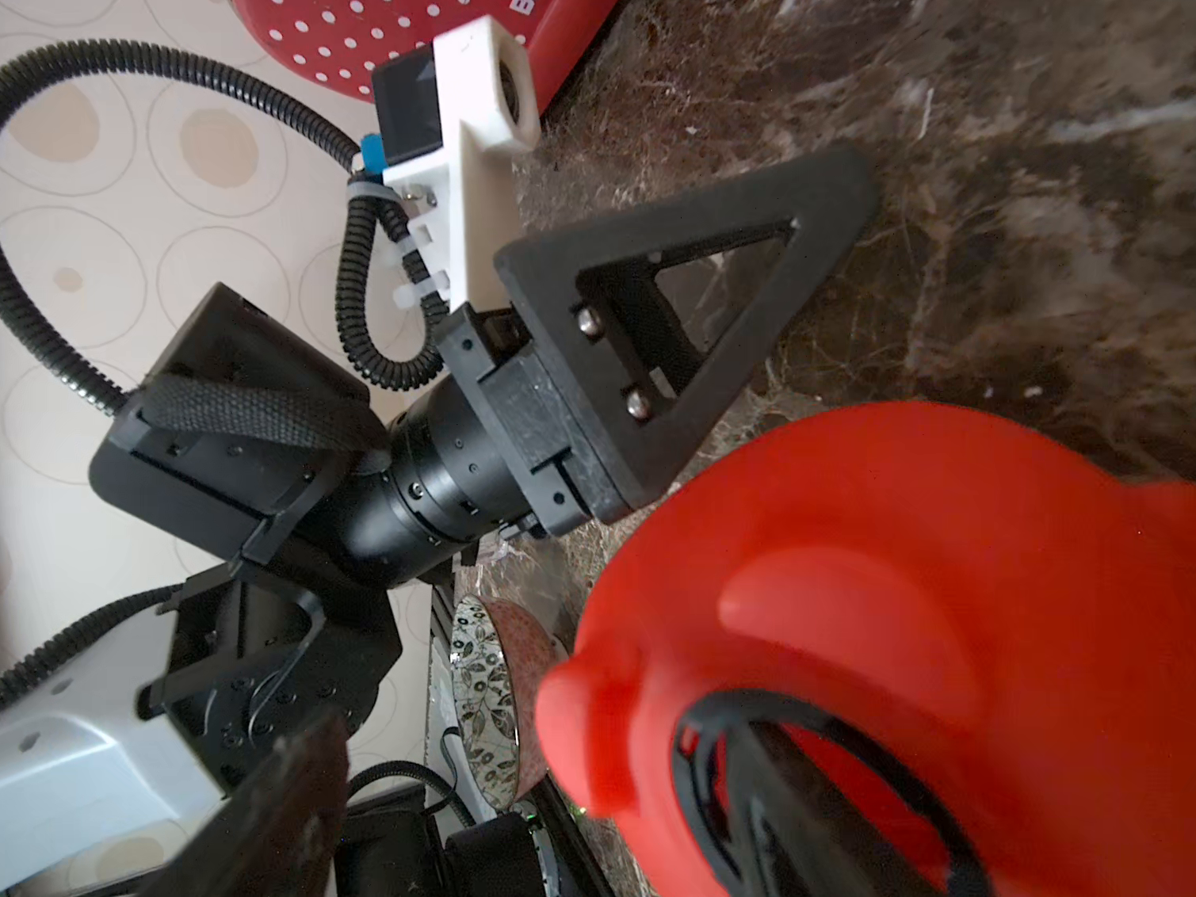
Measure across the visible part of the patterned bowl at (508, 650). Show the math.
True size ≈ 12.1 cm
Edge pixels: (485, 799), (513, 603)
Size in pixels = √((513 - 485)² + (799 - 603)²) = 198 px
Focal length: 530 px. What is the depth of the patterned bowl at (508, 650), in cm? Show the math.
Depth = focal length × true size / size in pixels = 530 × 12.1 / 198 = 32.4 cm
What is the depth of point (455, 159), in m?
0.162
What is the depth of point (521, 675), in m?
0.299
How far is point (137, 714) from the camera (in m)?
0.181
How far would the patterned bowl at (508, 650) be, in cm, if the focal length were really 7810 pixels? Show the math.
Depth = focal length × true size / size in pixels = 7810 × 12.1 / 198 = 477.3 cm
